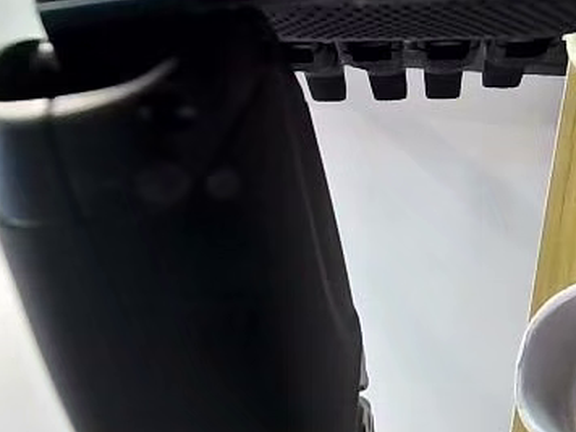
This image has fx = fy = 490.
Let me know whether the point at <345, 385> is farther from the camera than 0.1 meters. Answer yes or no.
No
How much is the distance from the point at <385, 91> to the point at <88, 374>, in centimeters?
Approximately 9.4 centimeters.
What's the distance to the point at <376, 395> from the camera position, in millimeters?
The camera is 396 millimeters from the point at <376, 395>.
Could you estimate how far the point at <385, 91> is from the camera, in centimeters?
Approximately 12.5 centimeters.
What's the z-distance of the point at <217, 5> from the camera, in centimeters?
Approximately 5.7 centimeters.
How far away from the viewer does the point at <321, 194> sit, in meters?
About 0.077 meters.
